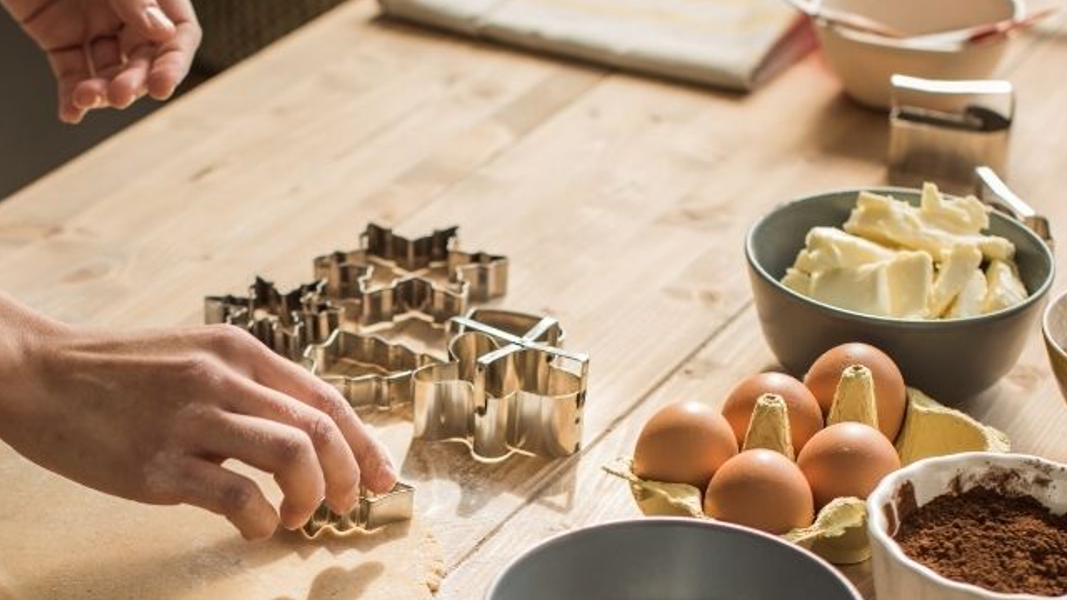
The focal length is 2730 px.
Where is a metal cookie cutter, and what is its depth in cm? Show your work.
Location: (409, 277)
Edges: (314, 277), (505, 277)
Size in the image = 505 − 314 = 191 px
True size ≈ 9.3 cm
Depth = focal length × true size ÷ size in the image = 2730 × 9.3 ÷ 191 = 132.9 cm
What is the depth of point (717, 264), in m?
1.341
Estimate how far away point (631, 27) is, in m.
1.573
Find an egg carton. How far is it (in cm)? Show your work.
Location: (839, 512)
Edges: (646, 512), (1007, 440)
Size in the image = √((1007 − 646)² + (512 − 440)²) = 368 px
True size ≈ 15.2 cm
Depth = focal length × true size ÷ size in the image = 2730 × 15.2 ÷ 368 = 112.8 cm
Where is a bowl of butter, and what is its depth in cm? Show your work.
Location: (899, 282)
Edges: (751, 260), (1037, 300)
Size in the image = √((1037 − 751)² + (300 − 260)²) = 289 px
True size ≈ 12.8 cm
Depth = focal length × true size ÷ size in the image = 2730 × 12.8 ÷ 289 = 120.9 cm
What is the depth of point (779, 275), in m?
1.250
